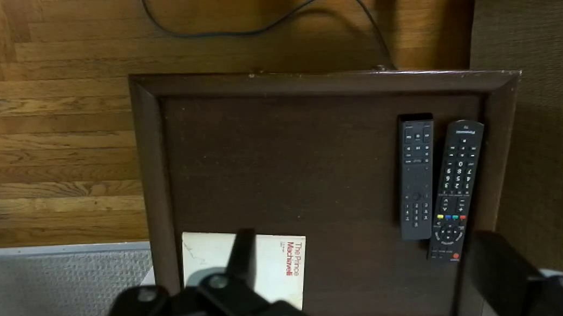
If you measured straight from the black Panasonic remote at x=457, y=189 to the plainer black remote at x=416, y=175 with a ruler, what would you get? It's about 61 millimeters.
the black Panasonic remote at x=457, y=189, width About 50 millimeters.
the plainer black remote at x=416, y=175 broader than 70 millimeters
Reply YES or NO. NO
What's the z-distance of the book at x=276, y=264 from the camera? That's 622 millimeters.
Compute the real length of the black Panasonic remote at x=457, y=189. Best guess, 204 millimeters.
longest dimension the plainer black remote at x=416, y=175 It's 181 millimeters long.
